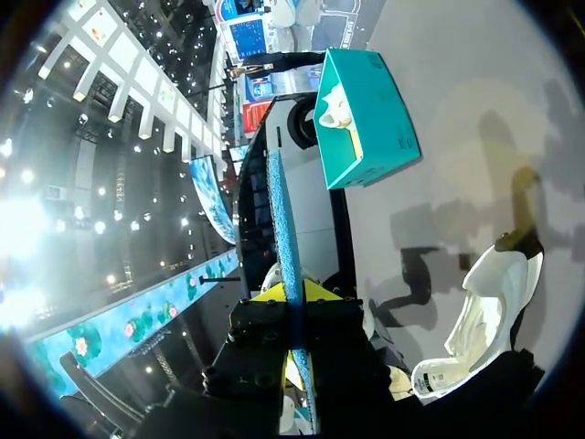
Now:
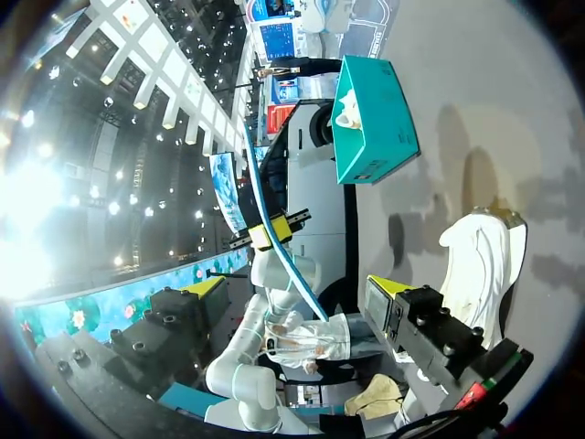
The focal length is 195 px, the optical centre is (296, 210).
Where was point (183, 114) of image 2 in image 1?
[158, 122]
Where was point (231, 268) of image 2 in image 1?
[223, 272]
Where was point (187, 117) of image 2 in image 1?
[163, 125]
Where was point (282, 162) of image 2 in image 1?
[263, 161]
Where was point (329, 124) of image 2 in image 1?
[308, 121]
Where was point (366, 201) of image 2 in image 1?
[358, 204]
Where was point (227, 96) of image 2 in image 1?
[201, 99]
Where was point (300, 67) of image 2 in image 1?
[273, 63]
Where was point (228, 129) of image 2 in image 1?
[204, 132]
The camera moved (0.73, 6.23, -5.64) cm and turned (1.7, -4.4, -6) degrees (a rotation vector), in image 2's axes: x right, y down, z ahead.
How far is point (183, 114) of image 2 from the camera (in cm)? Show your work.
In image 1: (158, 122)
Lens distortion: too large to triangulate
Depth by eye: about 516.2 cm
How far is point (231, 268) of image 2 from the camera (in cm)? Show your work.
In image 1: (223, 272)
Lens distortion: too large to triangulate
Depth by eye: about 666.8 cm
